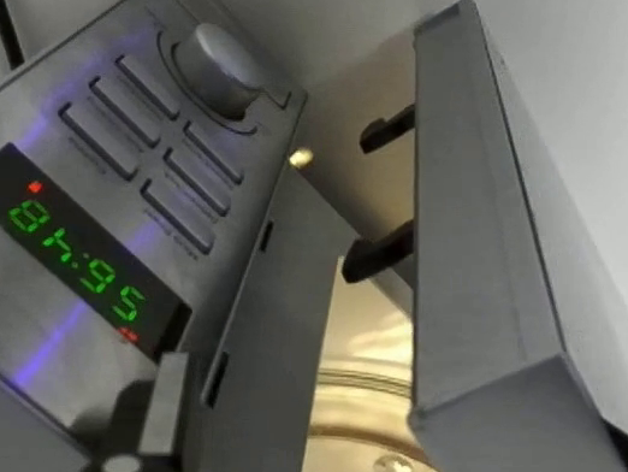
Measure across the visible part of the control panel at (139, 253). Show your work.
Real span ≈ 7.8 cm
Edges: (9, 80), (212, 350)
Apparent span = √((212 - 9)² + (350 - 80)²) = 338 px
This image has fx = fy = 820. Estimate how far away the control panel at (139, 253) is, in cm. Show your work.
Depth = focal length · real span / apparent span = 820 · 7.8 / 338 = 18.9 cm
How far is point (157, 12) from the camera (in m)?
0.28
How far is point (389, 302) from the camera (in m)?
0.37
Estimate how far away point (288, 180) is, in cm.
35.8
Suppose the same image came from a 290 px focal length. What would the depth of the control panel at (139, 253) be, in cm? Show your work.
Depth = focal length · real span / apparent span = 290 · 7.8 / 338 = 6.7 cm
